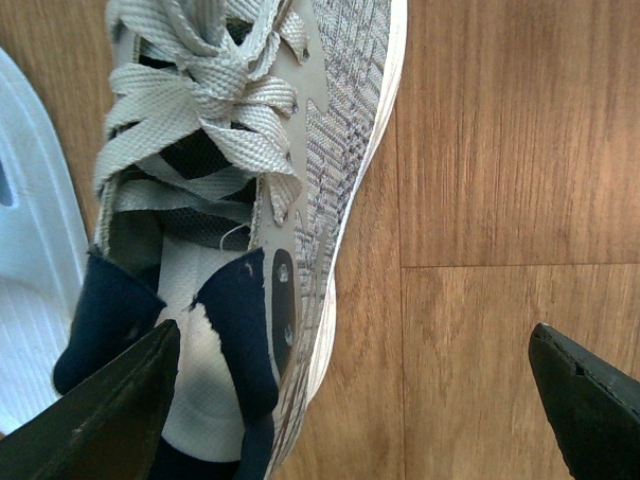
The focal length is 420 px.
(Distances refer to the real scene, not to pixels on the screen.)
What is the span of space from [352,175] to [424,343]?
0.11 meters

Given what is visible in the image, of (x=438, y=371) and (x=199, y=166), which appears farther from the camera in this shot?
(x=438, y=371)

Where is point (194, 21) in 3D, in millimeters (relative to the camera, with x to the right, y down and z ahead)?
(-21, -37, 70)

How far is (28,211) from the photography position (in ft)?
0.59

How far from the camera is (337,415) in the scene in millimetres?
223

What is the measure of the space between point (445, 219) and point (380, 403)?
0.335 ft

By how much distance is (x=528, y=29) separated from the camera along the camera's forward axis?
160 millimetres

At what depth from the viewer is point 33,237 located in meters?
0.18

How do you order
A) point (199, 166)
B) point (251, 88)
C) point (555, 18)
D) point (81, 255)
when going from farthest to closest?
point (81, 255) > point (555, 18) > point (199, 166) > point (251, 88)

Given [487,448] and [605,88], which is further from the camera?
[487,448]

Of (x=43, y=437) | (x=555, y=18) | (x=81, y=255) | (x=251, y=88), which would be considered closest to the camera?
(x=43, y=437)

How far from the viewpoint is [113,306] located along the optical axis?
0.09m

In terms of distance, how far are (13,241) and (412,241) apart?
6.70 inches

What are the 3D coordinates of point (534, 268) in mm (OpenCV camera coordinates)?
(96, 13, 188)

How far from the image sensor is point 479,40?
0.534 feet

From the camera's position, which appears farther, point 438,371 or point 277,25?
point 438,371

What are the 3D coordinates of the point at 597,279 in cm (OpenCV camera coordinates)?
(12.4, 1.8, 18.7)

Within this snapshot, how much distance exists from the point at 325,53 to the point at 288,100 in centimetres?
2.3

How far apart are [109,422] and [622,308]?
0.21 meters

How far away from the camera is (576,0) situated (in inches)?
6.15

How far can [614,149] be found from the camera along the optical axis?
0.559 feet

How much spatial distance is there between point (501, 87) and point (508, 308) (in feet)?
0.32

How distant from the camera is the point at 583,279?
7.38 inches
